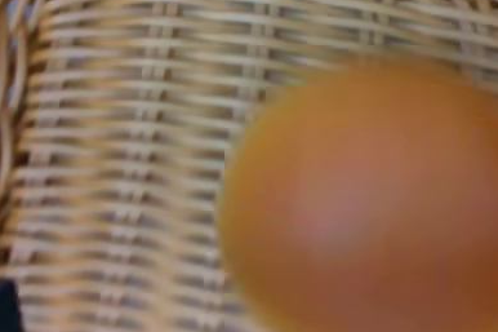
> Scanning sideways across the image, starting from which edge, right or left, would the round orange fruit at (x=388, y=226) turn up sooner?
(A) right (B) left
A
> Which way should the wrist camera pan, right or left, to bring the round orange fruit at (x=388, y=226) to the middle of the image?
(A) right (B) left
A
